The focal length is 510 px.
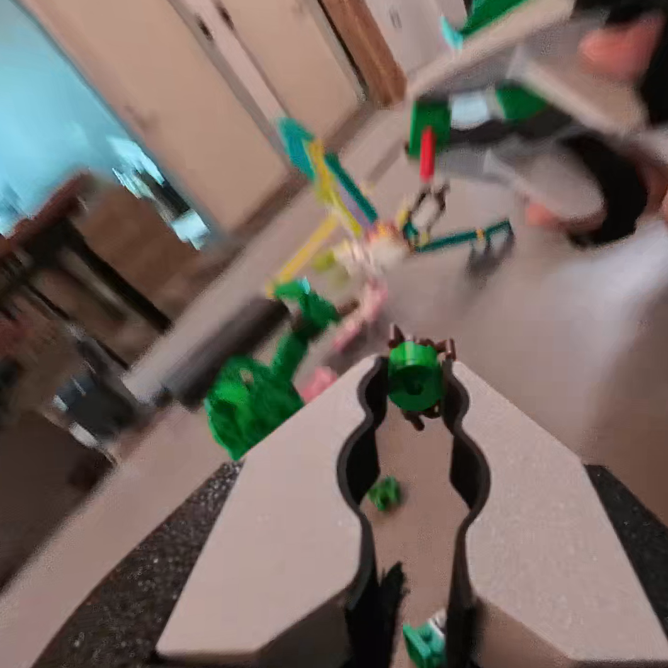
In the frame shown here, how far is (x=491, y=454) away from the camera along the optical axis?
91 mm

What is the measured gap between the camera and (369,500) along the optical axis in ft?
0.822

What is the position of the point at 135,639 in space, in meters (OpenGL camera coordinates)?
(-0.025, -0.040, -0.064)

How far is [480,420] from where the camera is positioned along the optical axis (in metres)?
0.102

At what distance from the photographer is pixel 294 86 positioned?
498.2cm

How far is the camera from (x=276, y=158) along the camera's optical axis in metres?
4.841

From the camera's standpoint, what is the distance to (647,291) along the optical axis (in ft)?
0.798

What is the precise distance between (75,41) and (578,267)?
4439mm

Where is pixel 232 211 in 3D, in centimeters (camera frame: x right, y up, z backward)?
(-75.2, 93.2, -455.3)

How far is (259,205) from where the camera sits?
465.7 cm

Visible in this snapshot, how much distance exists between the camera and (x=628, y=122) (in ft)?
0.546

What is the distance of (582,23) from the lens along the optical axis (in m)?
0.184

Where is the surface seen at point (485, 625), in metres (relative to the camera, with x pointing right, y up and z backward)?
(0.021, -0.040, -0.061)
